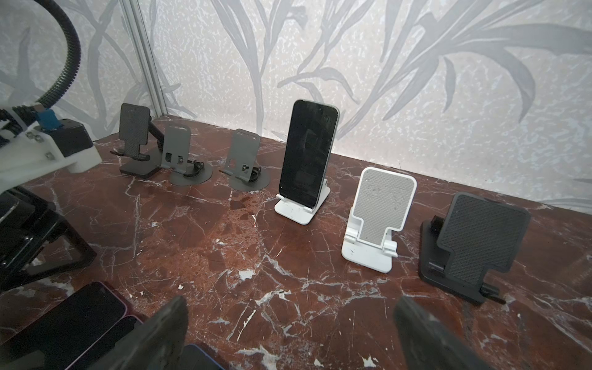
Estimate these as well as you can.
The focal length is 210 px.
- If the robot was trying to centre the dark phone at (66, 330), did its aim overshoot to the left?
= no
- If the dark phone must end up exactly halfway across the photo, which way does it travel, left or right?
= right
